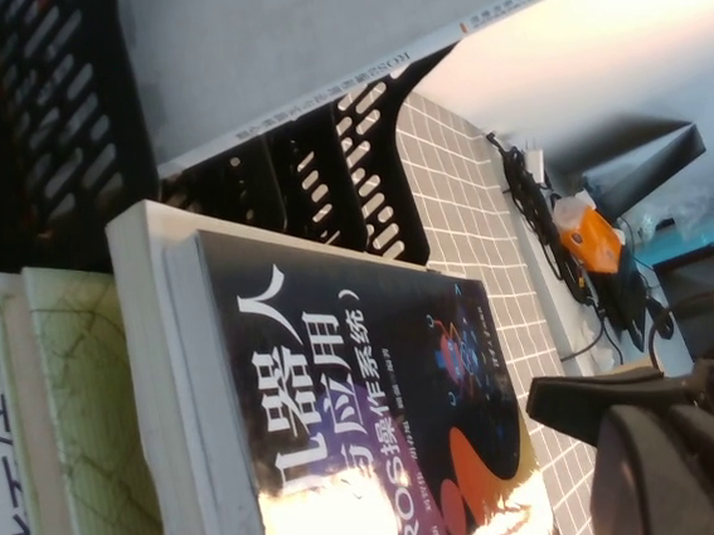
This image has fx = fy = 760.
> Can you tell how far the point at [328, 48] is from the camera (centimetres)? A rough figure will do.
Close to 28 centimetres.
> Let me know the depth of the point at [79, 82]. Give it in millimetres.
I'd estimate 326 millimetres.
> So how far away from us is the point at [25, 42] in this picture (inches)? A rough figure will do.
Its depth is about 14 inches.
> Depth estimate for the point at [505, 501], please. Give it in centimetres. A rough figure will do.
40 centimetres from the camera.
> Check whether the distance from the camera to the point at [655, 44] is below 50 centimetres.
no
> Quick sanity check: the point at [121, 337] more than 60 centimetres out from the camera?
no
